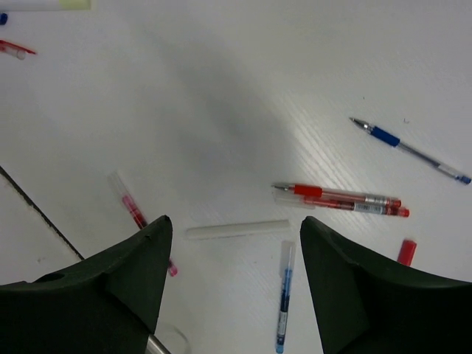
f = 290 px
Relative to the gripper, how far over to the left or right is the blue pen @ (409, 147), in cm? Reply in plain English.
With respect to the gripper tips, the lateral displacement of the blue pen @ (409, 147) is 17.9 cm right.
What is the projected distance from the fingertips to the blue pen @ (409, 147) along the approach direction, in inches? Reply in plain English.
Only counting the approach direction, the blue pen @ (409, 147) is forward of the fingertip plane by 5.4 in.
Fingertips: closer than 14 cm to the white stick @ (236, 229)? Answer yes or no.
No.
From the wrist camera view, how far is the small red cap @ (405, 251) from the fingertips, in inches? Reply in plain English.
The Euclidean distance from the gripper fingertips to the small red cap @ (405, 251) is 10.1 in.
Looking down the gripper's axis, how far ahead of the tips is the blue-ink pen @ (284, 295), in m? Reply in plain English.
Along the gripper's pointing direction, the blue-ink pen @ (284, 295) lies ahead of the fingertips by 0.039 m.
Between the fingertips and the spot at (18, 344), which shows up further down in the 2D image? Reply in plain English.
The spot at (18, 344) is further down in the 2D image.
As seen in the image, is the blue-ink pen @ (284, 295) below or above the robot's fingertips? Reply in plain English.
The blue-ink pen @ (284, 295) appears below the robot's fingertips in the image.
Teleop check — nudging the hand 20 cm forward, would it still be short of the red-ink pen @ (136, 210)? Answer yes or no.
No.
